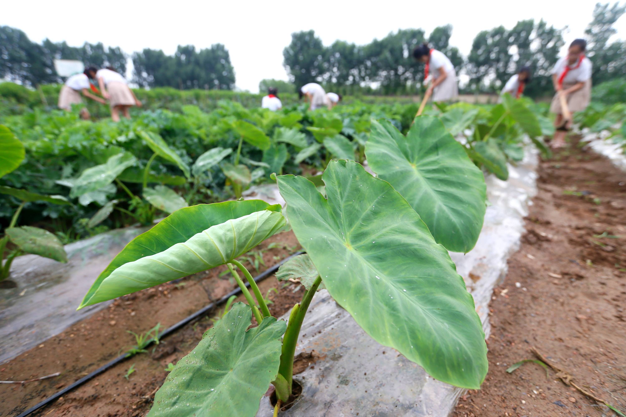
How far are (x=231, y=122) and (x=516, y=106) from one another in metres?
2.59

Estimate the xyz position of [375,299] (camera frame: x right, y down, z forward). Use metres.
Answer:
(0.14, 0.21, 0.61)

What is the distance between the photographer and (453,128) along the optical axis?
92.6 inches

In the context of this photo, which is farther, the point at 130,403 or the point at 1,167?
the point at 1,167

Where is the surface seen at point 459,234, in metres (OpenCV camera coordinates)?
(0.58, 0.10, 1.07)

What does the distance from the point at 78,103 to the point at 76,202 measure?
4643mm

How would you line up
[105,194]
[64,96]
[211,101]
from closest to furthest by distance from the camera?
[105,194]
[64,96]
[211,101]

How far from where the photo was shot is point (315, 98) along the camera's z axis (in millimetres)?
6078

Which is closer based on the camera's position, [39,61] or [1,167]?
[1,167]

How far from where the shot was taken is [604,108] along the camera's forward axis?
6.42m

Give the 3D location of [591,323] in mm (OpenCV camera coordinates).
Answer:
(1199, 494, 1168)

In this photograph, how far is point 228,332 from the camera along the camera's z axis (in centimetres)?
74

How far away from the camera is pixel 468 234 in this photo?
107 cm

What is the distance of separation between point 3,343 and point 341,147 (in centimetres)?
226

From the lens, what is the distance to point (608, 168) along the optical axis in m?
3.57

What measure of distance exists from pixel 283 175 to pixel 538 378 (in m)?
1.13

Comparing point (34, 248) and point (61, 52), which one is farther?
point (61, 52)

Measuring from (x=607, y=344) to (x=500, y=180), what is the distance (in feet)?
6.57

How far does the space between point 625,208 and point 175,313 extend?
3540mm

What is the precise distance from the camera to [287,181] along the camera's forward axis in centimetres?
73

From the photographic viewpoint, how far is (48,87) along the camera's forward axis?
32.8 ft

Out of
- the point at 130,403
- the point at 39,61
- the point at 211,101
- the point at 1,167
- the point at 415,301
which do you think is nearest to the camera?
the point at 415,301

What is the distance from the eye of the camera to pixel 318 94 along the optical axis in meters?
6.11
